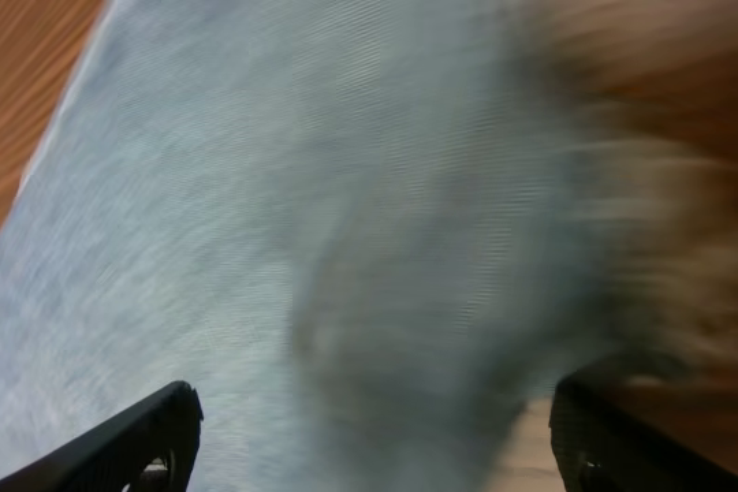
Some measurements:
Operator: Vertical misalignment, gripper frame, to the denim: how much and which way (millimeters)?
Robot: up by 22 mm
Operator: Along the gripper's forward direction, how far do the fingertips have left to the denim (millimeters)?
Robot: 39 mm
Operator: Give the horizontal offset in the image from the fingertips to the denim. Use millimeters.
Robot: left by 22 mm
